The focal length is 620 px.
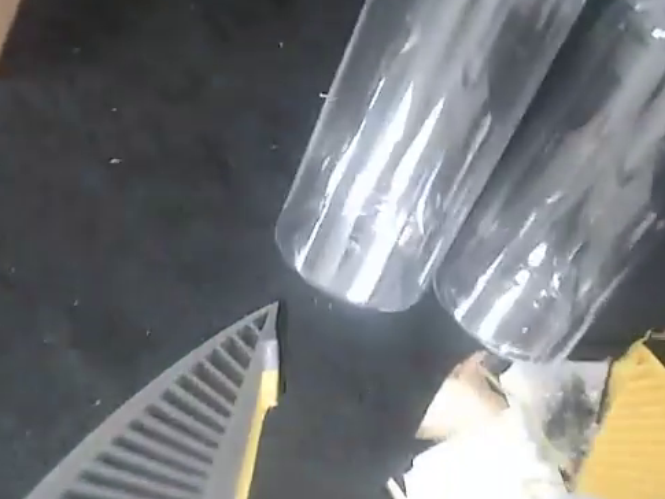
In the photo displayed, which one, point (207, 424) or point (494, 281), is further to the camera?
point (494, 281)

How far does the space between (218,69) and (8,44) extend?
53 millimetres

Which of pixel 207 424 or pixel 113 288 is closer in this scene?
pixel 207 424

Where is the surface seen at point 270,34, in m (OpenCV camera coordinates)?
(-0.016, -0.055, 0.160)

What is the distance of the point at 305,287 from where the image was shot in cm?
19.7

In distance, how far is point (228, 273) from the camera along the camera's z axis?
7.64 inches

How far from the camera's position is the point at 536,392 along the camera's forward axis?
211 millimetres

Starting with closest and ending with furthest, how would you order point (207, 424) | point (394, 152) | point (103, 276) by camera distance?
1. point (207, 424)
2. point (394, 152)
3. point (103, 276)

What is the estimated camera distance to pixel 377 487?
9.39 inches

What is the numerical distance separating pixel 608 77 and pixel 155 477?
0.133m

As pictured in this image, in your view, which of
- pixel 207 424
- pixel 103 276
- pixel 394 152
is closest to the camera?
pixel 207 424

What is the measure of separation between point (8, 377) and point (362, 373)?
11.8 cm

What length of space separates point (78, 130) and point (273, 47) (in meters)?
0.059

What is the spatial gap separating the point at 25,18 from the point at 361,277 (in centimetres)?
10.7

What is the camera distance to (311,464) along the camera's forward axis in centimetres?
23.3

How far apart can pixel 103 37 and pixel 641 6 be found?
0.133 metres

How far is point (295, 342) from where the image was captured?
0.207 meters

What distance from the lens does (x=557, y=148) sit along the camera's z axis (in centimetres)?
16.0

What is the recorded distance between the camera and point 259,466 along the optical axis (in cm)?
23.3

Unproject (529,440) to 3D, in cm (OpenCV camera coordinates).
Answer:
(6.7, 6.5, 21.4)

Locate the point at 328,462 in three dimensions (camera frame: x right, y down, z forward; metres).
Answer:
(-0.001, 0.078, 0.232)

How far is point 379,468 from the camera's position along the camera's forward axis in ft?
0.767
